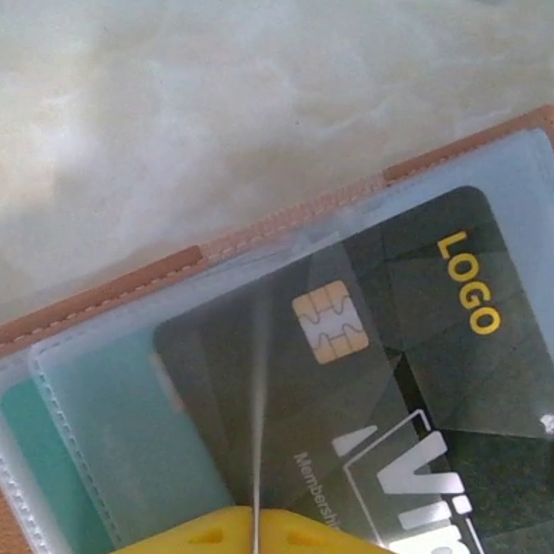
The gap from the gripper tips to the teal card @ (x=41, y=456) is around 1.5 in.
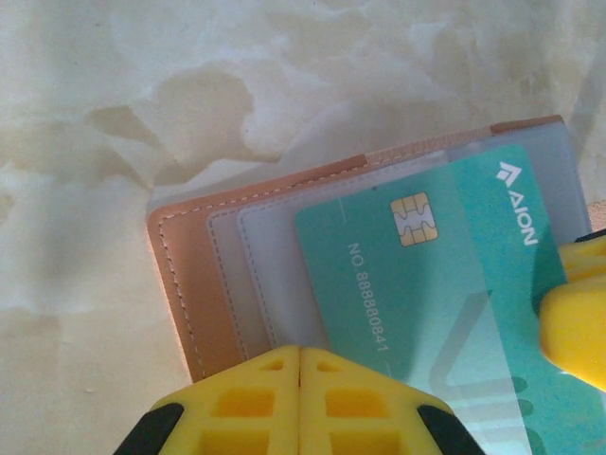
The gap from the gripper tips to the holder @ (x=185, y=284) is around 1.4 in.
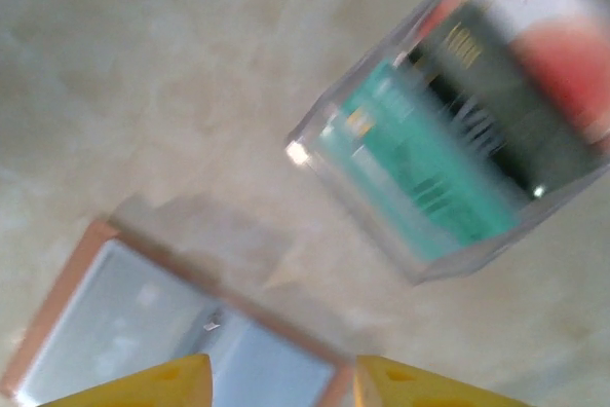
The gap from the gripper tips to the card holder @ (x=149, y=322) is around 5.6 in.
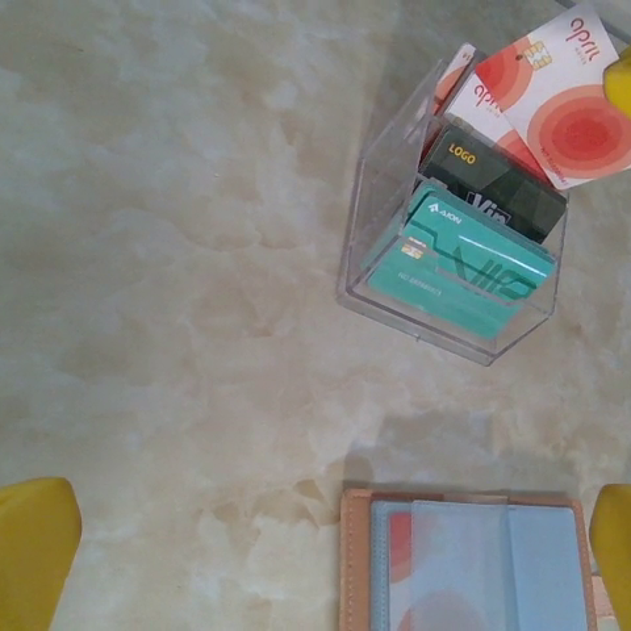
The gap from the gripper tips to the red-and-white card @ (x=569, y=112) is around 9.0 in.
